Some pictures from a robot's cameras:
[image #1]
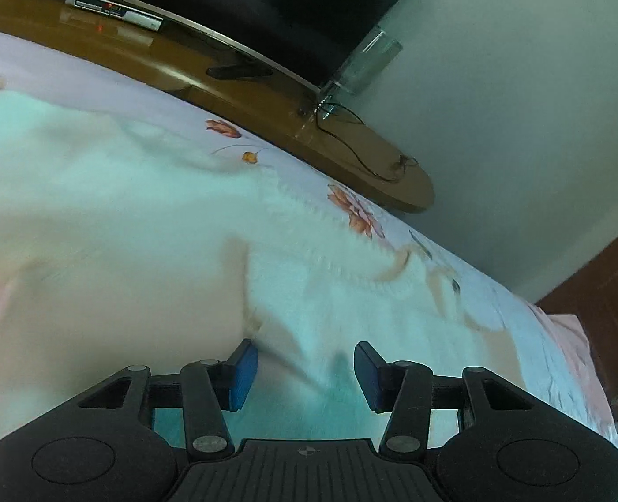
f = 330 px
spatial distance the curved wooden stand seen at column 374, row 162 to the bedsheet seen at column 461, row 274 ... 16.9 inches
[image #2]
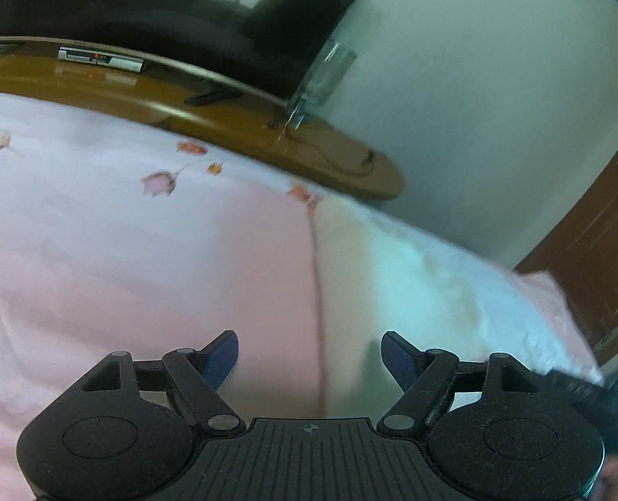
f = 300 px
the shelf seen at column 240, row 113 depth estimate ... 25.5 inches
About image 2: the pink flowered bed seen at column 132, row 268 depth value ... 5.8 inches
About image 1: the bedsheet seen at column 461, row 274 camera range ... 14.6 inches
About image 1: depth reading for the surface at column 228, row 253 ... 6.5 inches
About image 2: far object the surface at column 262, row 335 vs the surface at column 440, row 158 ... the surface at column 440, row 158
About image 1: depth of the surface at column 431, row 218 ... 46.5 inches
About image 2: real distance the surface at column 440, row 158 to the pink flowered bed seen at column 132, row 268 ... 47.2 inches
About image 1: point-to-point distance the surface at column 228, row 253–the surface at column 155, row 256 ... 1.6 inches
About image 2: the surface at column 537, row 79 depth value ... 32.7 inches
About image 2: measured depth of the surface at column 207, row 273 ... 7.0 inches
